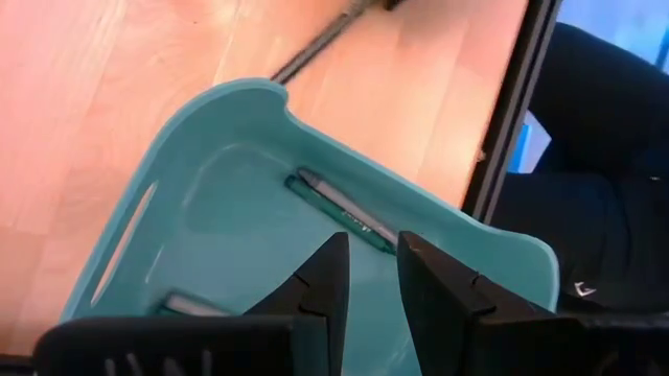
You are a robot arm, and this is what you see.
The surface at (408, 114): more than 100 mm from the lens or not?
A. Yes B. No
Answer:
A. Yes
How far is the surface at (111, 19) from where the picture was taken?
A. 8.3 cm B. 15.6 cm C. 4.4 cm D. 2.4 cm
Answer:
B. 15.6 cm
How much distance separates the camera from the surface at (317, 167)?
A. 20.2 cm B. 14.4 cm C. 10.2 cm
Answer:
A. 20.2 cm
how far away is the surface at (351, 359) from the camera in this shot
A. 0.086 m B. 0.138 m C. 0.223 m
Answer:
C. 0.223 m
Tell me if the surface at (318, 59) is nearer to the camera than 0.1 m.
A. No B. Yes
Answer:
A. No
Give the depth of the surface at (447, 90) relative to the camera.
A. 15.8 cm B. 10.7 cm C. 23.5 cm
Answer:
C. 23.5 cm
